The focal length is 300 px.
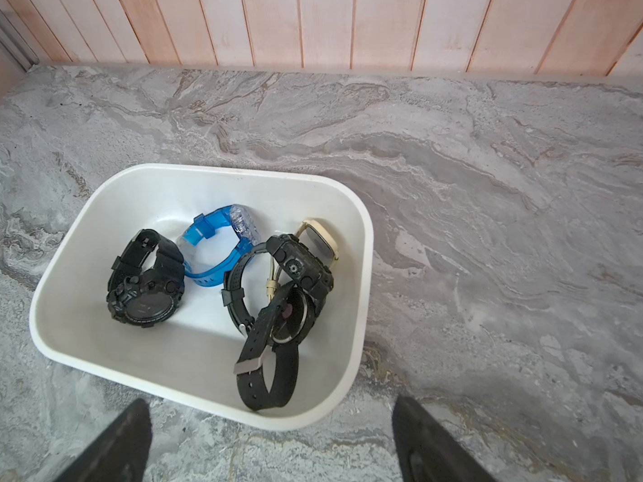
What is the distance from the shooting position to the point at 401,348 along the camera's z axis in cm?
24.3

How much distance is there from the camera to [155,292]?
22.1cm

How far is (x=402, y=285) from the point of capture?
0.874 feet

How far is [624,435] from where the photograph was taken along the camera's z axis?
218mm

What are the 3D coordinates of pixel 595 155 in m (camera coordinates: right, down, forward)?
(0.242, -0.072, 0.318)

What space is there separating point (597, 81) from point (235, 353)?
0.440 meters

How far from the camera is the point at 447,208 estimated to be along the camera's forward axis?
0.978 ft

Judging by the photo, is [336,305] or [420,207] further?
[420,207]

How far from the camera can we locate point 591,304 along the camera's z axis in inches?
10.03

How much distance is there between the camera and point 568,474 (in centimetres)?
20.8

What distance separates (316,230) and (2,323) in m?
0.333

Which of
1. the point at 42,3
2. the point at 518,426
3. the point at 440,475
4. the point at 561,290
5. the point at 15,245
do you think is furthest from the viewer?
the point at 42,3

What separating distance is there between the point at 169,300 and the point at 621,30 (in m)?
0.483

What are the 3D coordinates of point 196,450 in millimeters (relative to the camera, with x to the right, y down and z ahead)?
(-94, 146, 214)

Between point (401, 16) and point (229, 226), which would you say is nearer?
point (229, 226)

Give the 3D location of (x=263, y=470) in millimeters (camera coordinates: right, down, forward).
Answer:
(-42, 150, 208)

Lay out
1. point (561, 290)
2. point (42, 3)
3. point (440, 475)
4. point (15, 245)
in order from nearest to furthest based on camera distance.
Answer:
1. point (440, 475)
2. point (561, 290)
3. point (15, 245)
4. point (42, 3)

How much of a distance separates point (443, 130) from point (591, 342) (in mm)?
211

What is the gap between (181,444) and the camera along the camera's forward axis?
21.6 cm

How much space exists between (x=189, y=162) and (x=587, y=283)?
38.9 centimetres

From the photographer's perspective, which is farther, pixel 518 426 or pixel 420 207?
pixel 420 207

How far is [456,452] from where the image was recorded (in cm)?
7.5

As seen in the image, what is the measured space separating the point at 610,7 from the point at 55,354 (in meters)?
0.543
